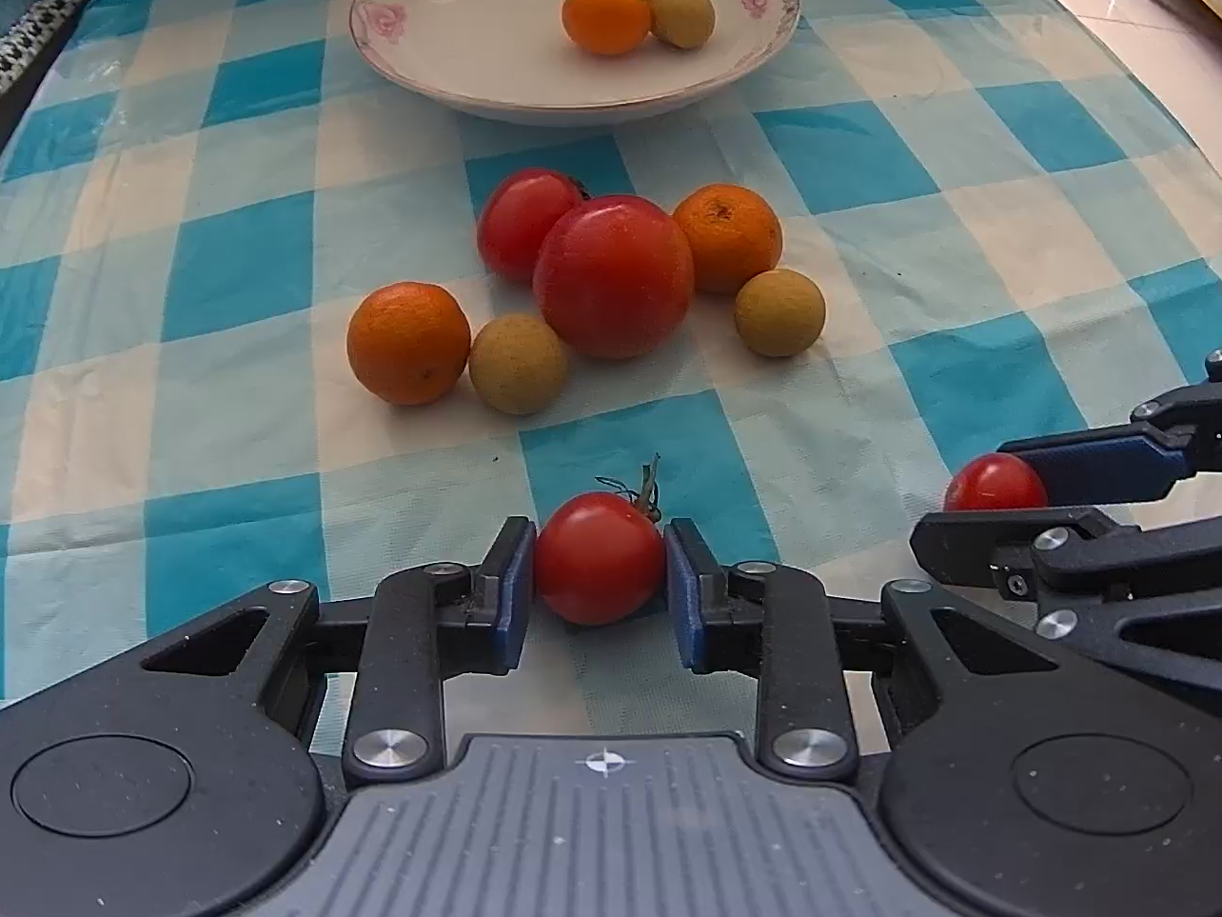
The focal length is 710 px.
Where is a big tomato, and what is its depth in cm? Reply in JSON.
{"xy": [614, 277], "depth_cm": 17.6}
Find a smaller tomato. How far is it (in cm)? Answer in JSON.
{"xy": [989, 484], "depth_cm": 14.8}
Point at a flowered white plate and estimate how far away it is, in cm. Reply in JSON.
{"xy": [461, 24], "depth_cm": 28.0}
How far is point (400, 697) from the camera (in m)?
0.07
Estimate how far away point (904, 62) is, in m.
0.28
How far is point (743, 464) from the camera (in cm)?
18.2
